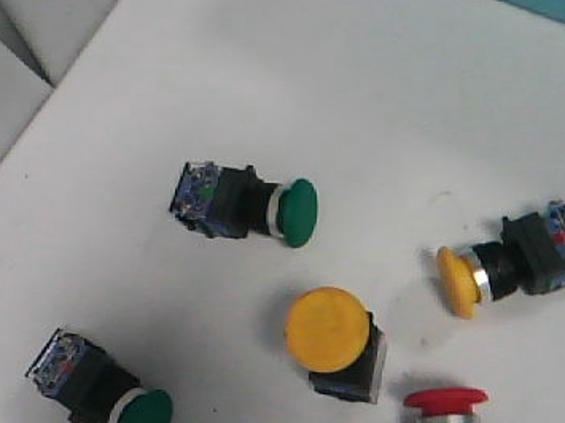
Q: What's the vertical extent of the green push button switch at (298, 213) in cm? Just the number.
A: 3.4
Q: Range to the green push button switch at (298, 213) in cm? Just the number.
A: 42.7
